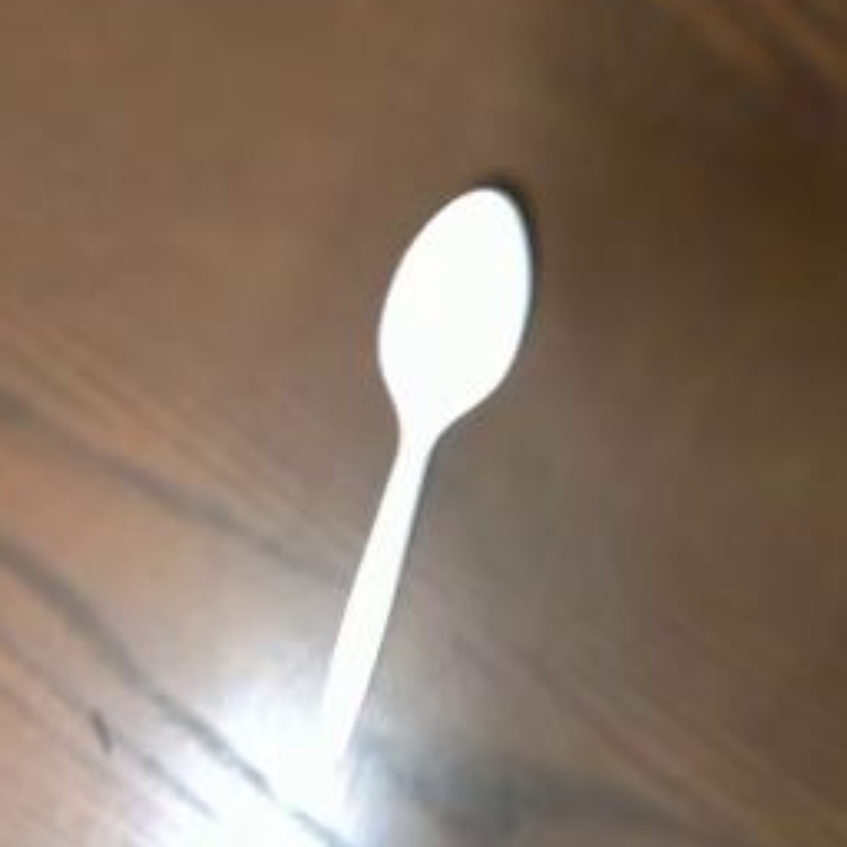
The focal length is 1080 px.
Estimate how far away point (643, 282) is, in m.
0.30
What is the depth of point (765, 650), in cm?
30.7
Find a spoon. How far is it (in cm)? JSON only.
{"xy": [461, 279], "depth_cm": 30.1}
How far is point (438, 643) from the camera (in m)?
0.32
